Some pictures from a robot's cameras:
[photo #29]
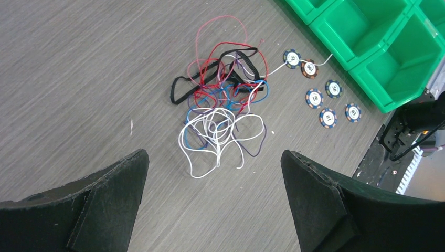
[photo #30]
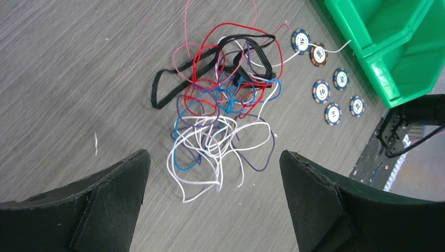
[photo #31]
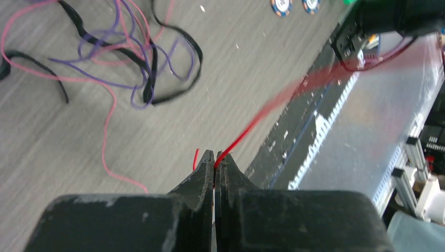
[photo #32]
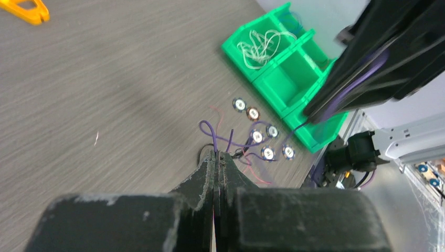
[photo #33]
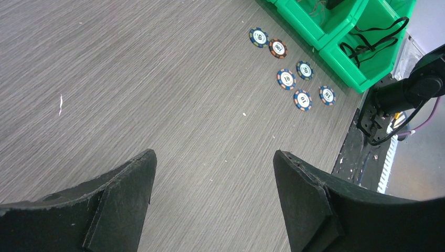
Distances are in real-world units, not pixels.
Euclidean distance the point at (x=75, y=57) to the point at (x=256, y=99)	26.0 cm.
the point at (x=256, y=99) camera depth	37.4 cm.
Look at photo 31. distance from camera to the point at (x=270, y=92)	33.5 cm.
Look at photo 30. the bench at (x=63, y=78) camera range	22.7 cm.
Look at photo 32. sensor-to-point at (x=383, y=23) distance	14.2 cm.
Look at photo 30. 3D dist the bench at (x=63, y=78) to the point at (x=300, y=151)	33.5 cm.
